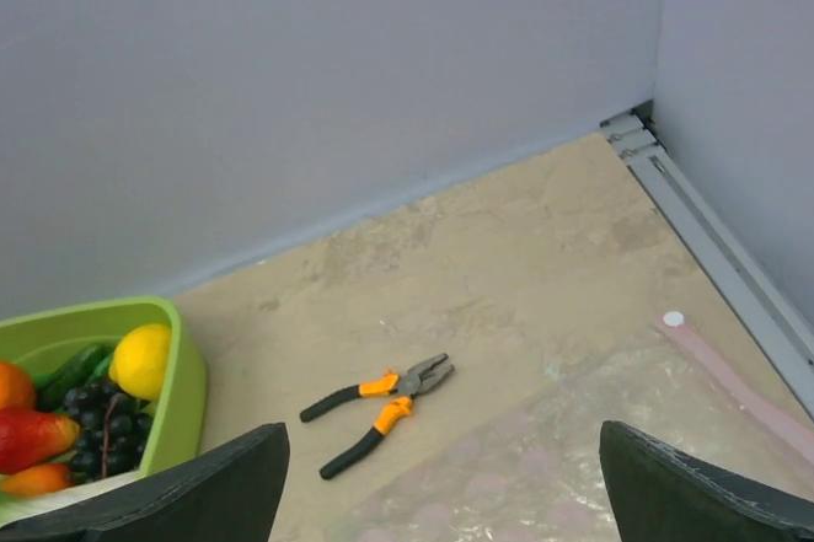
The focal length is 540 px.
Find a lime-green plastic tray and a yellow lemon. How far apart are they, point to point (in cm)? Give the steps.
Lime-green plastic tray: at (35, 341), depth ≈ 54.3 cm
Yellow lemon: at (144, 349), depth ≈ 46.7 cm
Gap in the image plane ≈ 15.8 cm
Depth gap = 54.3 − 46.7 = 7.6 cm
Straight-line distance = √(gap in the image plane² + depth gap²) = √(15.8² + 7.6²) = 17.5 cm
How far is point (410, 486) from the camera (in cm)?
42.2
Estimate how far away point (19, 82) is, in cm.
42.8
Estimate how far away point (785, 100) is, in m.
0.393
